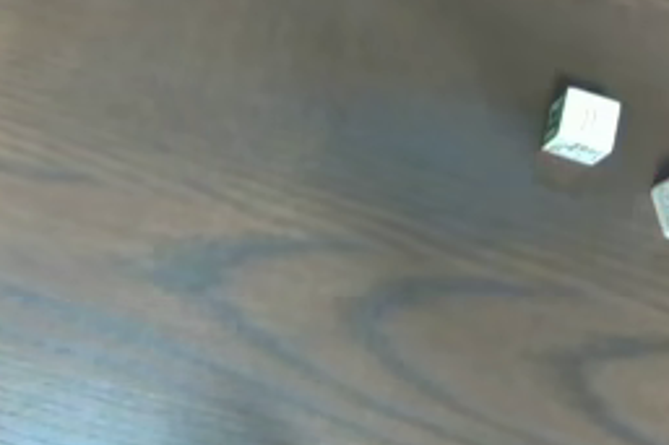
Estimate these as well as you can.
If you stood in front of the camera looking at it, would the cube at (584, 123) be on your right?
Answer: No.
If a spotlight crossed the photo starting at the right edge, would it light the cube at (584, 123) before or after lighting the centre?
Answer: Before.
